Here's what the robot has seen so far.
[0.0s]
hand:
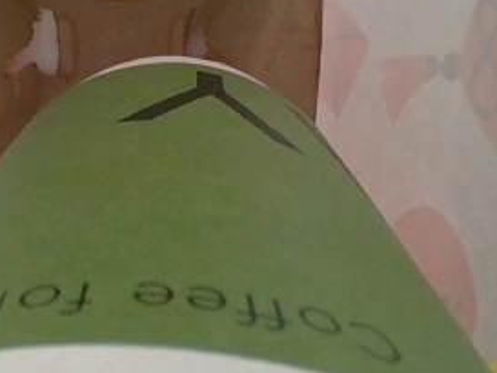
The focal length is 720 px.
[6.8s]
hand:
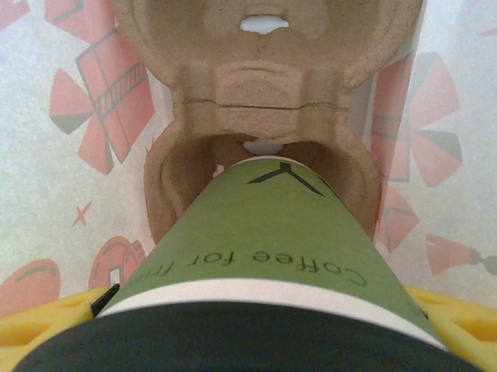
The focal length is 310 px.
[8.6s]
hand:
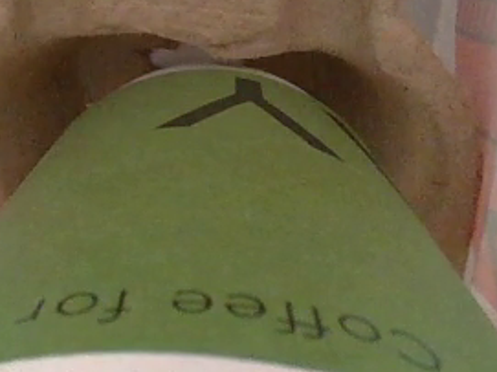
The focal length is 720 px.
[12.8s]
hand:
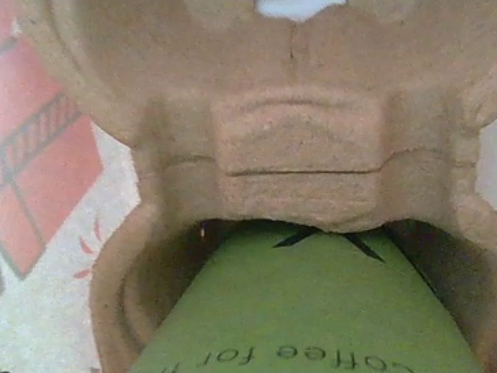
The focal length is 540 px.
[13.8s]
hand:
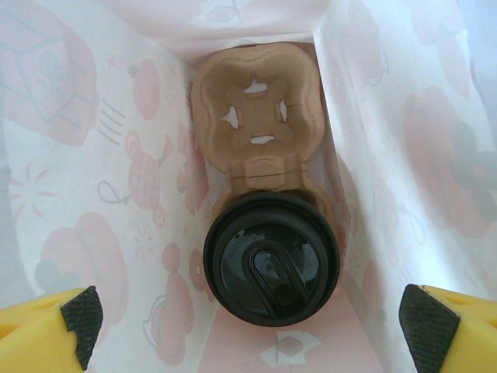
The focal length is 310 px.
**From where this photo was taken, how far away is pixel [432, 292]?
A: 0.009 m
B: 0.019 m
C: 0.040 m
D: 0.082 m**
D

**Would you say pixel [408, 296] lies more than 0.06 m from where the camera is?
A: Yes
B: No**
A

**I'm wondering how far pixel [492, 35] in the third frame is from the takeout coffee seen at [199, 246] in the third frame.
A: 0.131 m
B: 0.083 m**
B

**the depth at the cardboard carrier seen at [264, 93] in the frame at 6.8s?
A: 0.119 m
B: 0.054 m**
A

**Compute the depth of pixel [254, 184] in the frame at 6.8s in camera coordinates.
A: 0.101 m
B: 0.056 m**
A

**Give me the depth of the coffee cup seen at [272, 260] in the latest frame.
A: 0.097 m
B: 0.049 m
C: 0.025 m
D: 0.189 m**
D

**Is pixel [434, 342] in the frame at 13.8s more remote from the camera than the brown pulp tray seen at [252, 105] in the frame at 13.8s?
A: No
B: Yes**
A

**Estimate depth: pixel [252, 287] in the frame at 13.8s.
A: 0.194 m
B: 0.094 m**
A

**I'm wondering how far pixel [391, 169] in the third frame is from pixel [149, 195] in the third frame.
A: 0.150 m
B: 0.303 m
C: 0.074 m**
C

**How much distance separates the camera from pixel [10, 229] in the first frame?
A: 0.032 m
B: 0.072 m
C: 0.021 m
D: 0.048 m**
B

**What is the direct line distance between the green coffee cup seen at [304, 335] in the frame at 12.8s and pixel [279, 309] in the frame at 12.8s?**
0.008 m

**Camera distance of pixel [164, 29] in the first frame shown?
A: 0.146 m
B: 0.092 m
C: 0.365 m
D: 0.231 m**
D

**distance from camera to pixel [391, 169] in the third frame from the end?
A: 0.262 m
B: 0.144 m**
B

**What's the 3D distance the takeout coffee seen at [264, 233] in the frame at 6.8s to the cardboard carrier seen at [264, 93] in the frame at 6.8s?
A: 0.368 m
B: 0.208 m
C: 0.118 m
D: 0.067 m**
D

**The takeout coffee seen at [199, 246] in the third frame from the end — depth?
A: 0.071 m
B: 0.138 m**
A

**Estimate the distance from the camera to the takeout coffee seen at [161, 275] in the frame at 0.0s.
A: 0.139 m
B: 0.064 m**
B

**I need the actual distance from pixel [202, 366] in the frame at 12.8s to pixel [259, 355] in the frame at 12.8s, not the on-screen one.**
0.007 m

